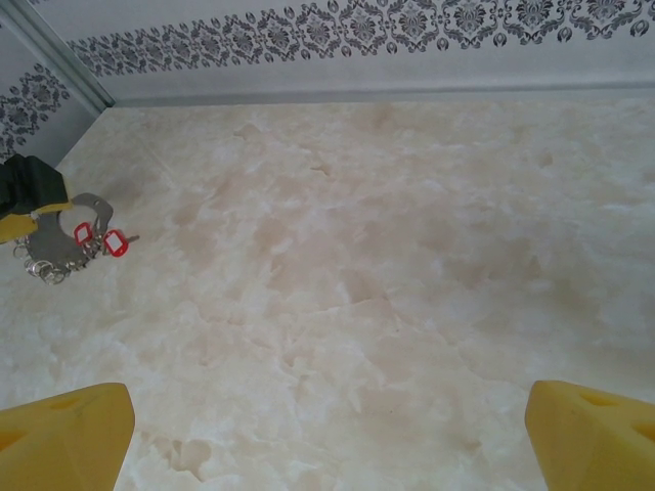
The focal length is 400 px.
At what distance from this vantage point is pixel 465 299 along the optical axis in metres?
0.323

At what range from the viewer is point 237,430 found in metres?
0.325

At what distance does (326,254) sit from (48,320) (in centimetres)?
34.8

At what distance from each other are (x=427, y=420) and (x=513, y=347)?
0.270ft

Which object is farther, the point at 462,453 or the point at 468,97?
the point at 468,97

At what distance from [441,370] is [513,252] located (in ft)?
0.382

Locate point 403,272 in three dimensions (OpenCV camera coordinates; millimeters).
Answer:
(67, 20, 354)

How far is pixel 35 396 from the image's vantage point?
41.4 centimetres

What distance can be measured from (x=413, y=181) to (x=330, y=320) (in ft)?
0.541

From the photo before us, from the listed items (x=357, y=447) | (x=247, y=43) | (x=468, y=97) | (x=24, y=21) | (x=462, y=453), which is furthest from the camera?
(x=24, y=21)

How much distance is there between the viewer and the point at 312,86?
0.551 meters

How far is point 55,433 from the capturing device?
0.069m

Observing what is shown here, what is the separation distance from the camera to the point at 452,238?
356mm

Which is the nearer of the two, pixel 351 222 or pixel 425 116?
pixel 351 222

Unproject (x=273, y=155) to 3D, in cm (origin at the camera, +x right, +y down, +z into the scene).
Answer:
(-6.7, -11.7, 50.1)

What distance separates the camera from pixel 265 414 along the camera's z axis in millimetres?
324

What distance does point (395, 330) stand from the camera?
32.8 cm

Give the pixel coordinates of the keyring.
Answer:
(74, 233)
